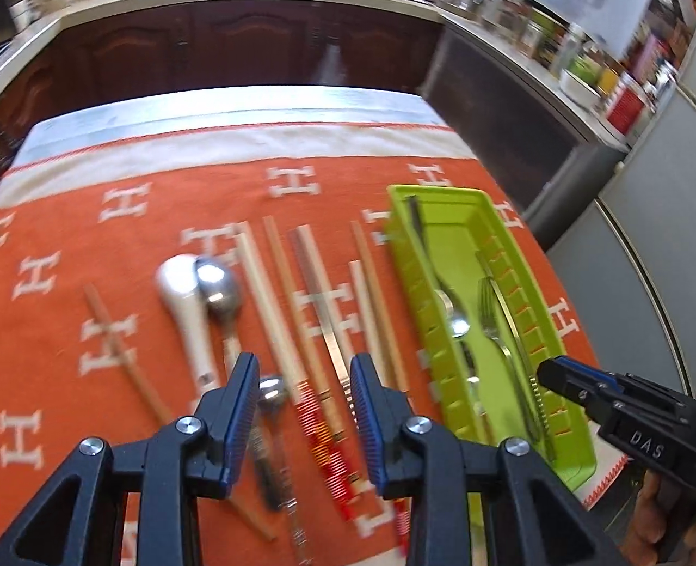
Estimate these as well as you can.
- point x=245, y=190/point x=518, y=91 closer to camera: Point x=245, y=190
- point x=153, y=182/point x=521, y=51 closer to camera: Point x=153, y=182
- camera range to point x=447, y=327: 0.227 m
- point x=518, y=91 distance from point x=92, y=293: 0.911 m
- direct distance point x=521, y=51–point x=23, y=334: 1.227 m
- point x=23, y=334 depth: 0.176 m
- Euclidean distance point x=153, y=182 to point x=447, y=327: 0.304 m
